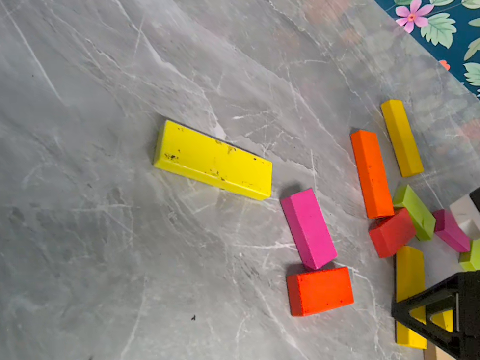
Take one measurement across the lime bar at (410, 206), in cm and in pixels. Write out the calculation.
True size ≈ 7.2 cm
Opposite edges: (398, 188), (432, 238)
Size in pixels = √((432 - 398)² + (238 - 188)²) = 60 px
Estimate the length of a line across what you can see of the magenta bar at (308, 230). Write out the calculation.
True size ≈ 6.0 cm
Opposite edges: (295, 193), (322, 266)
Size in pixels = √((322 - 295)² + (266 - 193)²) = 78 px
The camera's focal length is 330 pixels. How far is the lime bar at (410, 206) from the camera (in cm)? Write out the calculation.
Depth = focal length × true size / size in pixels = 330 × 7.2 / 60 = 39.6 cm
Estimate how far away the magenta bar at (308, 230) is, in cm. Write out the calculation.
Depth = focal length × true size / size in pixels = 330 × 6.0 / 78 = 25.4 cm
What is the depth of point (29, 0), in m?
0.204
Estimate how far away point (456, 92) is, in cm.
57.8
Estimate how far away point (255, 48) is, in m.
0.313
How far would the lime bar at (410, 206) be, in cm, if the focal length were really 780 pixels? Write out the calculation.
Depth = focal length × true size / size in pixels = 780 × 7.2 / 60 = 93.6 cm
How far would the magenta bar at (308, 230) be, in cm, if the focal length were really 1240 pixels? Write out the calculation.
Depth = focal length × true size / size in pixels = 1240 × 6.0 / 78 = 95.4 cm
